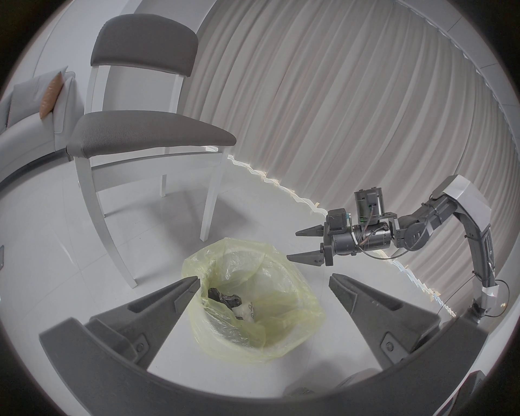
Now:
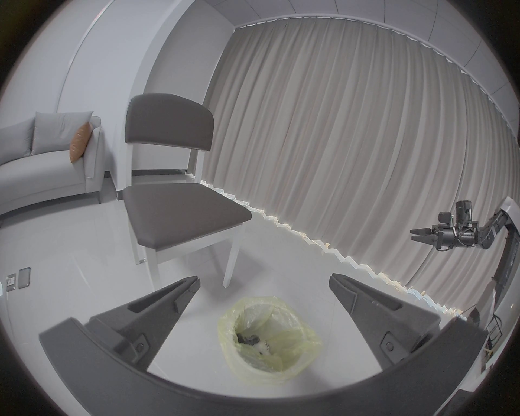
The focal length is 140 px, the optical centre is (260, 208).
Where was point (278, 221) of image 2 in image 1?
[265, 176]
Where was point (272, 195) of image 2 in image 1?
[261, 147]
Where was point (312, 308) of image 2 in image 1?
[301, 267]
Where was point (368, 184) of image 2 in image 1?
[366, 145]
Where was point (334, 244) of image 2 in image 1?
[323, 204]
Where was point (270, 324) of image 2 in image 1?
[257, 281]
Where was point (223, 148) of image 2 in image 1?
[208, 95]
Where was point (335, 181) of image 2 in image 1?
[331, 137]
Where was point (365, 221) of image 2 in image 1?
[359, 183]
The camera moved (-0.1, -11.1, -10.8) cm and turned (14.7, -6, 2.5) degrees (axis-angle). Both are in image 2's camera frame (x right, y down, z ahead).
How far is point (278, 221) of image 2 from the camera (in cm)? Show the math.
Match in image 1: (265, 176)
Lens distortion: small
With the camera's turn undone = (265, 176) rotated by (-14.7, 6, -2.5) degrees = (279, 212)
Disparity in y = 212 - 221 = -9 px, too small to triangulate
Depth: about 157.5 cm
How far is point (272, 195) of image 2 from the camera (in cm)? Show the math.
Match in image 1: (261, 147)
Lens distortion: small
With the camera's turn undone = (261, 147) rotated by (-14.7, 6, -2.5) degrees = (273, 186)
Disparity in y = 186 - 195 = -9 px, too small to triangulate
Depth: about 155.7 cm
